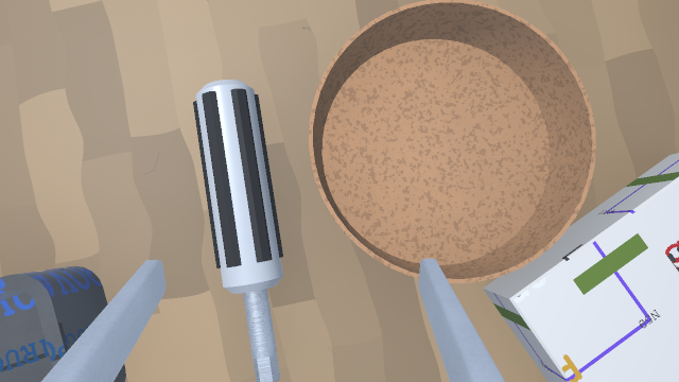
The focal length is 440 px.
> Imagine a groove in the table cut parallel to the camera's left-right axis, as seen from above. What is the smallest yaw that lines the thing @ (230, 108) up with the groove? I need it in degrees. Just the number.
80
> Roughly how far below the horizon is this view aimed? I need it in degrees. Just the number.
85
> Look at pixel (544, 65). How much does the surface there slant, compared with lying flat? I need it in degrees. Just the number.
86
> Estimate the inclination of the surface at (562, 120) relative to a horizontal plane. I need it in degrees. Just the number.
83
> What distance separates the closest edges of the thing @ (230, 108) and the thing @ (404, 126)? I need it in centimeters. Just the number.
1.8
